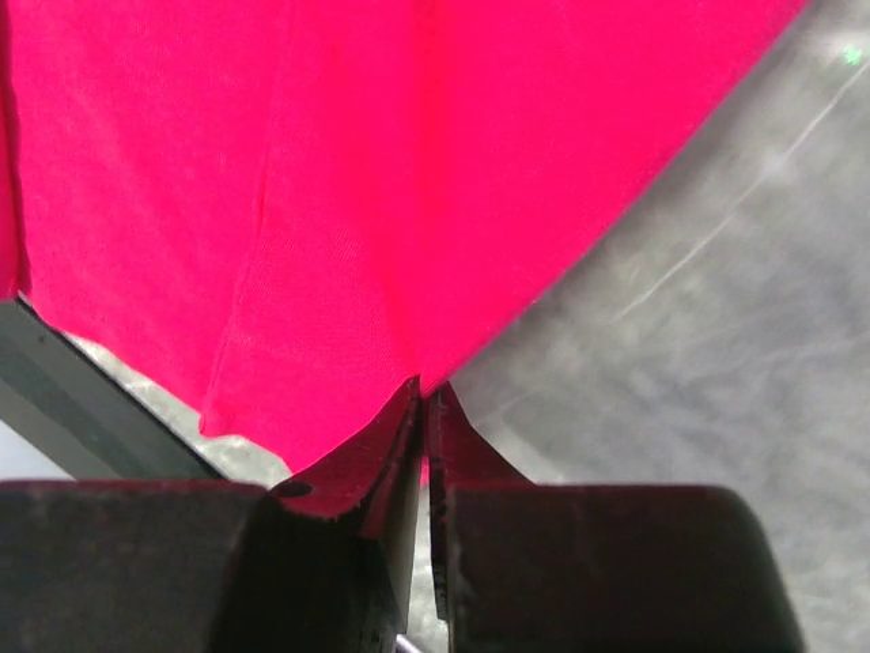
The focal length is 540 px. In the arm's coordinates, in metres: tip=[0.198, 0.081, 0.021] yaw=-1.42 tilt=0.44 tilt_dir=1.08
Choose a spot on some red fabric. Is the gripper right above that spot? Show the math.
Red fabric: at (291, 203)
Going straight down, the gripper lands at: (441, 365)
Offset right in the image ~ -0.041 m
Offset up in the image ~ 0.046 m
Image right, in the arm's axes = (cos(yaw), sin(yaw)) = (cos(-1.42), sin(-1.42)) = (0.150, -0.989)
Image up, in the arm's axes = (-sin(yaw), cos(yaw)) = (0.989, 0.150)
Move = offset right * image right + offset up * image up = -0.041 * (0.150, -0.989) + 0.046 * (0.989, 0.150) = (0.039, 0.047) m
New position = tip + move = (0.198, 0.081) + (0.039, 0.047) = (0.237, 0.128) m
Length of the move = sqrt(0.039**2 + 0.047**2) = 0.061 m
Lined up (within 0.02 m)? 0.061 >= 0.02, so no
